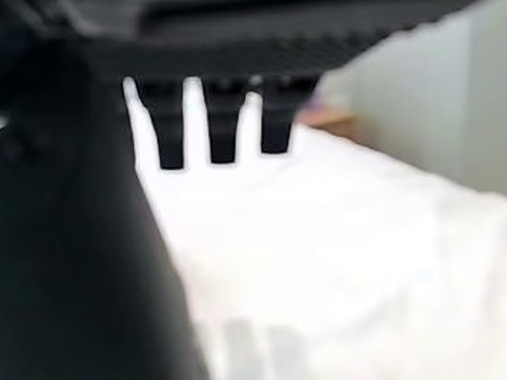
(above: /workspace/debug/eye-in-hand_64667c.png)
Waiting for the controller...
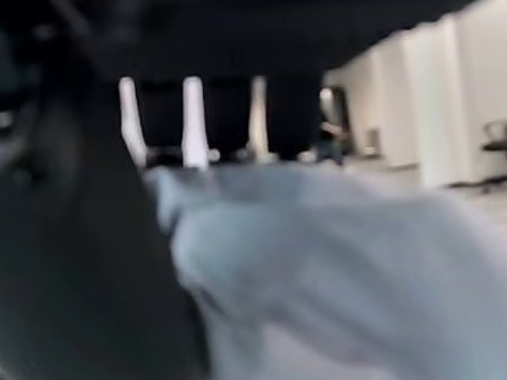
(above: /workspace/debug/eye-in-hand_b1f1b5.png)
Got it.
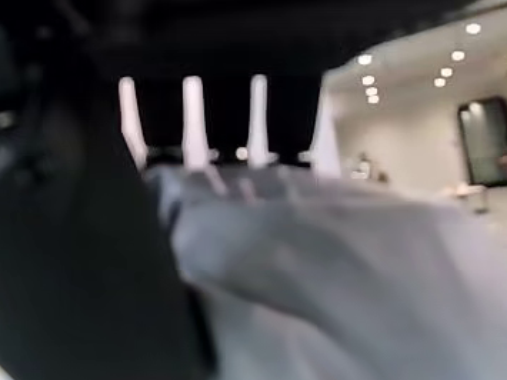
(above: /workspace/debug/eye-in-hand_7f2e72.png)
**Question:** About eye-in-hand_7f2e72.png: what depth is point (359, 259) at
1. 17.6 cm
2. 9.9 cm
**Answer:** 2

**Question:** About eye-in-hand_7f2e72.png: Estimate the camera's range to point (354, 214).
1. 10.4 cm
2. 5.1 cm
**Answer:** 1

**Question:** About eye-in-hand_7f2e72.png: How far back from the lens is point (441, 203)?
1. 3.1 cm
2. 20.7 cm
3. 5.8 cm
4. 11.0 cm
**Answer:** 4

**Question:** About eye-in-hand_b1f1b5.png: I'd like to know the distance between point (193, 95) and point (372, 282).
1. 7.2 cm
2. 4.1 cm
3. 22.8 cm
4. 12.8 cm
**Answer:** 1

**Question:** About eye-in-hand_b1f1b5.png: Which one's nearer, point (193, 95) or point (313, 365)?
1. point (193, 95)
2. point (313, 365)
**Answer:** 2

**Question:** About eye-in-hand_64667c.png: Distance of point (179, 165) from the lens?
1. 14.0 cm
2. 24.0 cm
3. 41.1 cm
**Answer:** 1

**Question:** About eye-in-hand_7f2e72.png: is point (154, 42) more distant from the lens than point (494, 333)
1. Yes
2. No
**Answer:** 2

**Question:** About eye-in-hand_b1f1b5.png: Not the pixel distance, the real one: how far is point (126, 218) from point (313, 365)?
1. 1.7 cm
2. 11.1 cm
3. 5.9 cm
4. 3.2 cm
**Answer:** 3

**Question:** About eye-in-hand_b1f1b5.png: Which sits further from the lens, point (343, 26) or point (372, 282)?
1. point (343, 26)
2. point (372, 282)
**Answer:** 2

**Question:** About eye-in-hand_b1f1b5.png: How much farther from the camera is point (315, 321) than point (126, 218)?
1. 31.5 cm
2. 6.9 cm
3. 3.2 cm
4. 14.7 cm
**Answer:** 3

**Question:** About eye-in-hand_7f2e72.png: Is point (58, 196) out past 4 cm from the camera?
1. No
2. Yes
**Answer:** 2

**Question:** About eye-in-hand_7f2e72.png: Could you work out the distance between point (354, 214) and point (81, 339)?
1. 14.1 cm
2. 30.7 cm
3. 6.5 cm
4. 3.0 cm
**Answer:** 3

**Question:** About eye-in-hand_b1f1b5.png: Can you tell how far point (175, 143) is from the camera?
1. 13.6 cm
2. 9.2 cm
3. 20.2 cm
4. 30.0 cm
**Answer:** 1

